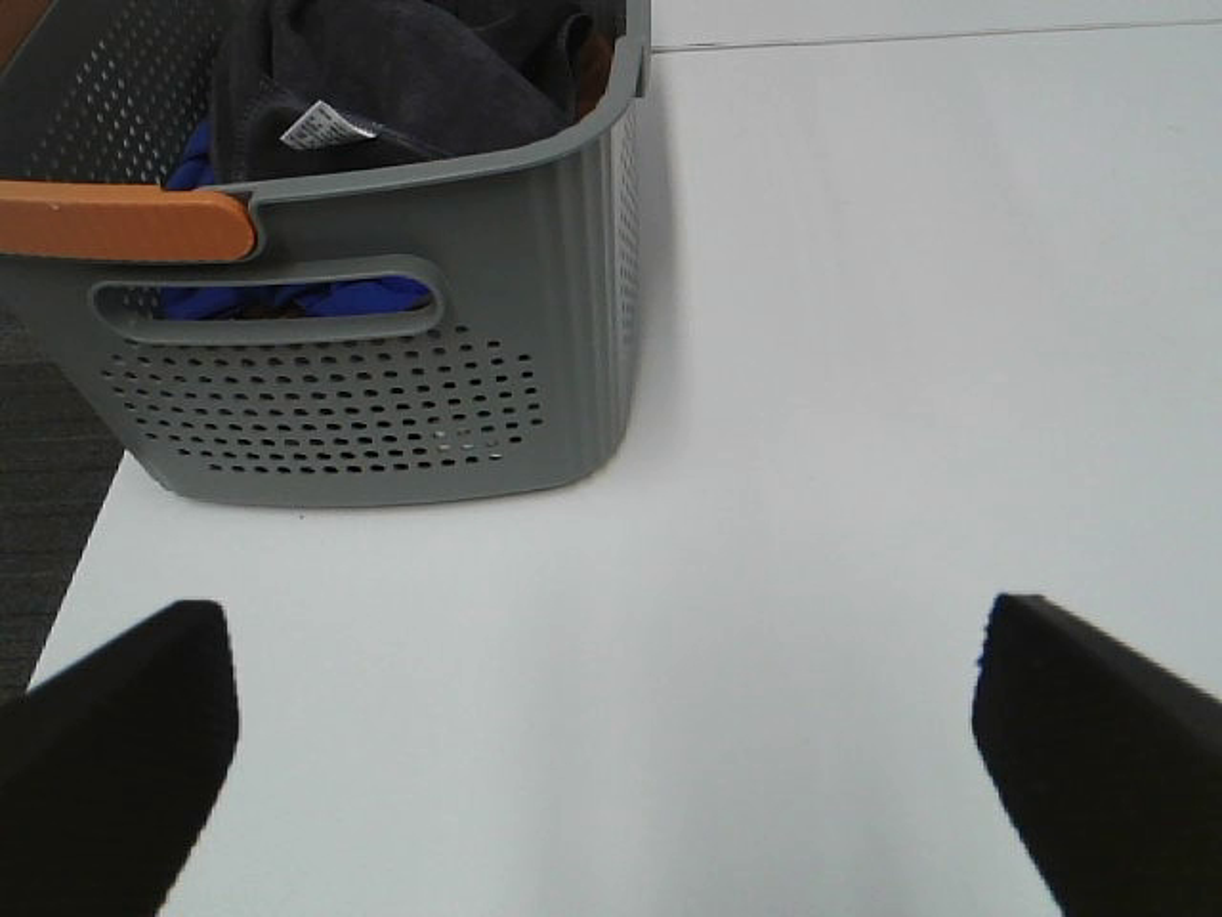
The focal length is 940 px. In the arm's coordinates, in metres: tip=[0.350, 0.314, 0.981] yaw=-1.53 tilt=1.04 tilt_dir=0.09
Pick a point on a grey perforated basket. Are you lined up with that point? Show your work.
Grey perforated basket: pixel (382, 402)
Going straight down, the gripper lands: below the picture
Error right in the picture ≈ -0.098 m
Error up in the picture ≈ 0.187 m
Picture right, in the arm's axes = (cos(yaw), sin(yaw)) = (cos(-1.53), sin(-1.53)) = (0.041, -0.999)
Picture up, in the arm's axes = (-sin(yaw), cos(yaw)) = (0.999, 0.041)
Move = error right × picture right + error up × picture up = -0.098 × (0.041, -0.999) + 0.187 × (0.999, 0.041) = (0.183, 0.106) m
Goal = tip + move = (0.350, 0.314) + (0.183, 0.106) = (0.533, 0.420) m
Length of the move = √(0.183² + 0.106²) = 0.211 m
Lined up (within 0.02 m)? 0.211 ≥ 0.02, so no
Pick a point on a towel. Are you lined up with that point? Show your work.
Towel: pixel (382, 77)
Going straight down, the gripper lands: below the picture
Error right in the picture ≈ -0.123 m
Error up in the picture ≈ 0.386 m
Picture right, in the arm's axes = (cos(yaw), sin(yaw)) = (cos(-1.53), sin(-1.53)) = (0.041, -0.999)
Picture up, in the arm's axes = (-sin(yaw), cos(yaw)) = (0.999, 0.041)
Move = error right × picture right + error up × picture up = -0.123 × (0.041, -0.999) + 0.386 × (0.999, 0.041) = (0.381, 0.139) m
Goal = tip + move = (0.350, 0.314) + (0.381, 0.139) = (0.731, 0.453) m
Length of the move = √(0.381² + 0.139²) = 0.406 m
Lined up (within 0.02 m)? 0.406 ≥ 0.02, so no
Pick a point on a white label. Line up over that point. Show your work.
White label: pixel (321, 127)
Going straight down, the gripper lands: below the picture
Error right in the picture ≈ -0.134 m
Error up in the picture ≈ 0.313 m
Picture right, in the arm's axes = (cos(yaw), sin(yaw)) = (cos(-1.53), sin(-1.53)) = (0.041, -0.999)
Picture up, in the arm's axes = (-sin(yaw), cos(yaw)) = (0.999, 0.041)
Move = error right × picture right + error up × picture up = -0.134 × (0.041, -0.999) + 0.313 × (0.999, 0.041) = (0.307, 0.147) m
Goal = tip + move = (0.350, 0.314) + (0.307, 0.147) = (0.657, 0.461) m
Length of the move = √(0.307² + 0.147²) = 0.340 m
Lined up already (within 0.02 m)? 0.340 ≥ 0.02, so no
